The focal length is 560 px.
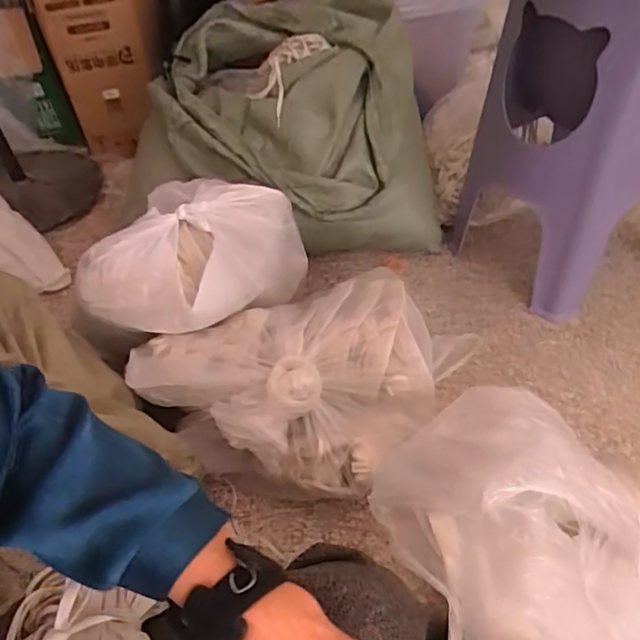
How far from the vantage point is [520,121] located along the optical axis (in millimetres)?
1228

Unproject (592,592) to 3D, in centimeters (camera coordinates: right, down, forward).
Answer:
(26.7, 26.7, 50.6)

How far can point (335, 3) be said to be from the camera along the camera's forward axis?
51.32 inches

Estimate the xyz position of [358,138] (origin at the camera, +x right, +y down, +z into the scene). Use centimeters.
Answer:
(7.6, -33.4, 115.1)

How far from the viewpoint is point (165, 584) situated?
0.927 feet

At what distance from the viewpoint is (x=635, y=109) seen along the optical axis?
961 mm

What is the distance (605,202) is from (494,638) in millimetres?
886

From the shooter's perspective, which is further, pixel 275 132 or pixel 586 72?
pixel 275 132

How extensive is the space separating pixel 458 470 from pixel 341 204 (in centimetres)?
72.2

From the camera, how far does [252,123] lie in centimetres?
123.0

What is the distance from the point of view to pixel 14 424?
0.292 metres

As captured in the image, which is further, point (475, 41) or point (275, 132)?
point (475, 41)

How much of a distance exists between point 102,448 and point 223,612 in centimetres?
11.4

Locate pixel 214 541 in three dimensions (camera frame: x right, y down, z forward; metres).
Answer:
(-0.057, 0.121, 0.291)

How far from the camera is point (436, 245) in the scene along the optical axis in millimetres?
1368

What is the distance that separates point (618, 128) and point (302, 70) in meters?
0.587

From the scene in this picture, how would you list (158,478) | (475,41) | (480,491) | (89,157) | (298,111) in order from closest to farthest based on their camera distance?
(158,478) < (480,491) < (298,111) < (475,41) < (89,157)

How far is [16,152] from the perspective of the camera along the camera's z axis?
1767 mm

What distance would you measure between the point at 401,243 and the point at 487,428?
30.32 inches

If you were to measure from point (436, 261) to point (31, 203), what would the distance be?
3.666ft

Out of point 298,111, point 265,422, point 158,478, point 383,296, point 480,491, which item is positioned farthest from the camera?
point 298,111

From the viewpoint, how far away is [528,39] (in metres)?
1.031
